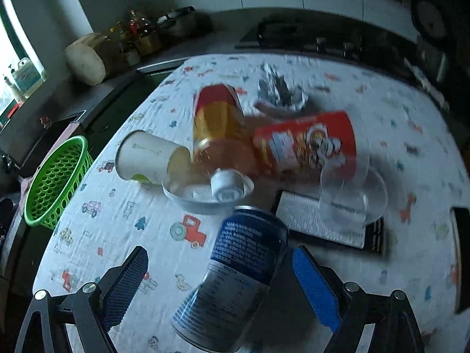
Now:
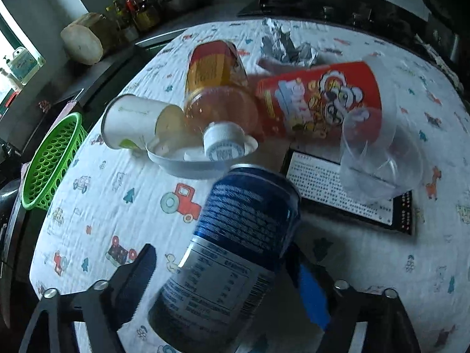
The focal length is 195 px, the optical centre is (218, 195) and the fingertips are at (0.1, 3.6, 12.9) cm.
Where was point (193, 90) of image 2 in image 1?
[202, 138]
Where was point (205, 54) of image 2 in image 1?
[210, 100]
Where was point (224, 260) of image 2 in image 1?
[234, 277]
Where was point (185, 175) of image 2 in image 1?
[194, 211]
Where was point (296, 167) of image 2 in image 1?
[284, 205]
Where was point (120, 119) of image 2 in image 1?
[134, 155]
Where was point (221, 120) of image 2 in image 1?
[225, 167]
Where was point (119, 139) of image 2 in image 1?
[133, 173]
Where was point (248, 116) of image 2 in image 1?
[246, 162]
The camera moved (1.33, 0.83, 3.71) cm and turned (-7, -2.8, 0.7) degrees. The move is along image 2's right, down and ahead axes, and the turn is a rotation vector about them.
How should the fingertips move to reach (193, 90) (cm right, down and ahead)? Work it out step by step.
Same point in image 1: (202, 138)
Lens distortion: too large to triangulate
Depth ≈ 14.5 cm
Right of the camera ≈ -2.1 cm
Down from the camera ≈ -8.8 cm
From the fingertips = (right, down, depth) - fingertips = (-2.1, -8.8, 14.5) - (0.1, 3.6, 12.9) = (-2.2, -12.4, 1.6) cm
Would closing now pinch that exact spot? no
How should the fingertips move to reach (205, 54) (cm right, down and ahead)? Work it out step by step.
Same point in image 1: (210, 100)
Lens distortion: too large to triangulate
Depth ≈ 17.1 cm
Right of the camera ≈ -1.5 cm
Down from the camera ≈ -15.3 cm
From the fingertips = (right, down, depth) - fingertips = (-1.5, -15.3, 17.1) - (0.1, 3.6, 12.9) = (-1.6, -18.9, 4.2) cm
Would closing now pinch that exact spot? no
